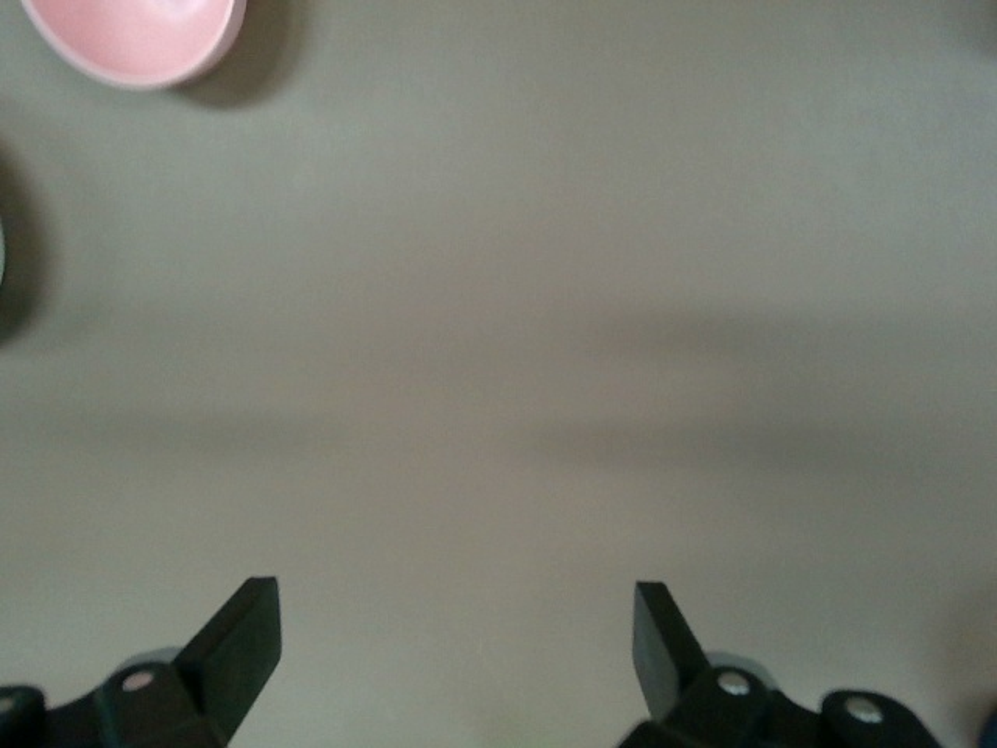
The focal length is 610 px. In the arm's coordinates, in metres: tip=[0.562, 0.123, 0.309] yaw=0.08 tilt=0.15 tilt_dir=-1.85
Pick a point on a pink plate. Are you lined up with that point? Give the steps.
Pink plate: at (126, 42)
Going straight down, the gripper lands at: (505, 351)
Offset right in the picture ≈ -0.251 m
Offset up in the picture ≈ 0.216 m
Picture right, in the arm's axes = (cos(yaw), sin(yaw)) = (cos(0.08), sin(0.08)) = (0.997, 0.080)
Picture up, in the arm's axes = (-sin(yaw), cos(yaw)) = (-0.080, 0.997)
Move = offset right × picture right + offset up × picture up = -0.251 × (0.997, 0.080) + 0.216 × (-0.080, 0.997) = (-0.268, 0.195) m
New position = tip + move = (0.562, 0.123) + (-0.268, 0.195) = (0.294, 0.318) m
Length of the move = √((-0.268)² + 0.195²) = 0.331 m
Lined up (within 0.02 m)? 0.331 ≥ 0.02, so no
